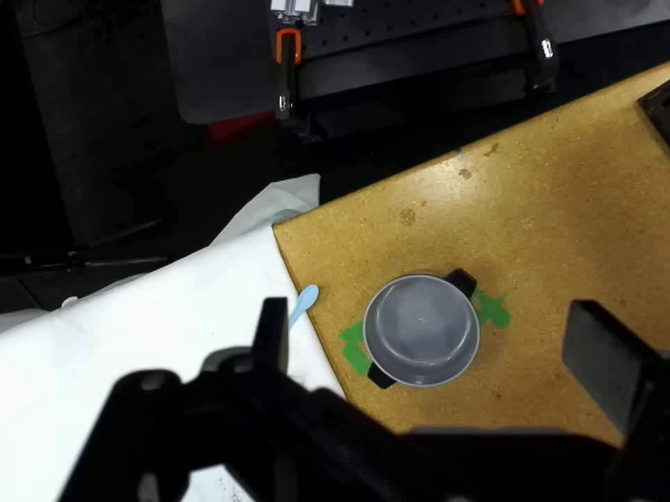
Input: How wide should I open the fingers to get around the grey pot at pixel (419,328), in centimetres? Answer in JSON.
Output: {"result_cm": 13.1}
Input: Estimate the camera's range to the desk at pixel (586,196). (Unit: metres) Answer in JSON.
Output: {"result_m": 0.564}
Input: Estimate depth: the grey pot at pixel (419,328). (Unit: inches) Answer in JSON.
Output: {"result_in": 24.1}
